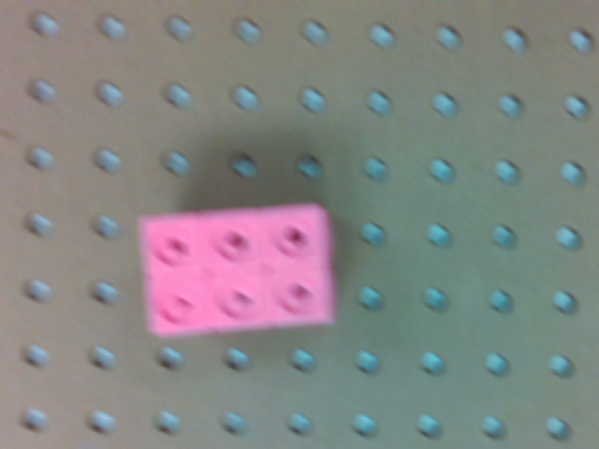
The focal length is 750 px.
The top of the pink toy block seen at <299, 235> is 40mm above the tabletop.
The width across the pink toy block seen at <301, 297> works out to 20mm.
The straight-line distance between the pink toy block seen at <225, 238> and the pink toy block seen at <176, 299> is 27mm.
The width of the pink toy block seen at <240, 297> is 19mm.
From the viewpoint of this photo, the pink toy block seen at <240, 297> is 254mm away.
